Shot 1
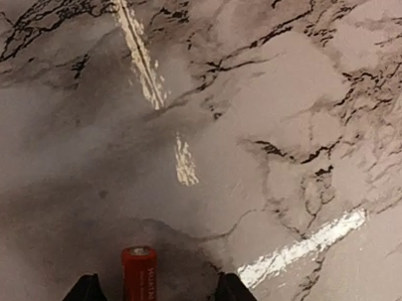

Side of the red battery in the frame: left.
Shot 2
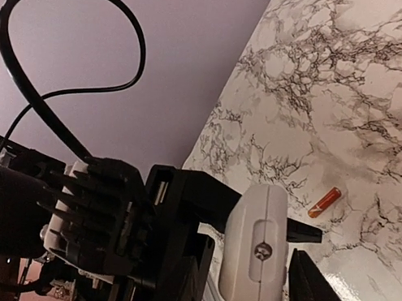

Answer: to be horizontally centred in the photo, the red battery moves left.
